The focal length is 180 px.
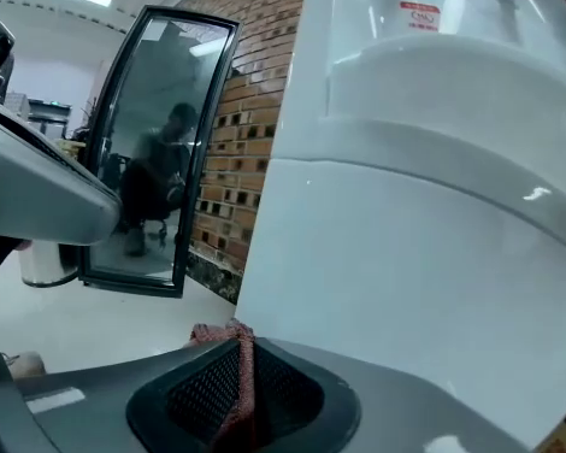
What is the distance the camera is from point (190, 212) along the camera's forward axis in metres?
0.505

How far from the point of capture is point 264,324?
98mm

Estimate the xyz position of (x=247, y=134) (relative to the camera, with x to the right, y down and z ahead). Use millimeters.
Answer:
(-119, -336, 623)

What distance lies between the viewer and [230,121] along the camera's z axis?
2.161ft

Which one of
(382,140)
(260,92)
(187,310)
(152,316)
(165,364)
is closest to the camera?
(165,364)

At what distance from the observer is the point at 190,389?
0.048 m

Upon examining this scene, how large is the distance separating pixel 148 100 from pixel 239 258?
606 millimetres

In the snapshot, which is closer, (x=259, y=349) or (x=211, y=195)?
(x=259, y=349)

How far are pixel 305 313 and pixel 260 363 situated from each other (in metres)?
0.039

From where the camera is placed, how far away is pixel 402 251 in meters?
0.073

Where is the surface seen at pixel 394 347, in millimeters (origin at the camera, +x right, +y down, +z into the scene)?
(55, 54, 70)

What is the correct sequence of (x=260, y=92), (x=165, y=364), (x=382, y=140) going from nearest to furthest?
(x=165, y=364), (x=382, y=140), (x=260, y=92)

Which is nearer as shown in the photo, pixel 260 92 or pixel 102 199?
pixel 102 199

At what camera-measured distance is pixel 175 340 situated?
1.142ft

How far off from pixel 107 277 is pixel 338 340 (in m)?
0.682

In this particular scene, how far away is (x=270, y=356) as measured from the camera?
0.080 m

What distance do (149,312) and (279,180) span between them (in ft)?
1.853

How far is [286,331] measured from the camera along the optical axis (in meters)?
0.092

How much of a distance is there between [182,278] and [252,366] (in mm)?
541

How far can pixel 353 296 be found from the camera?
80 millimetres

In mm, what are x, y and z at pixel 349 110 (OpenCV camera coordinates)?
(34, -57, 83)

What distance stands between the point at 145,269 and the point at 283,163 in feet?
2.009

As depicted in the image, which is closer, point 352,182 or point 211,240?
point 352,182
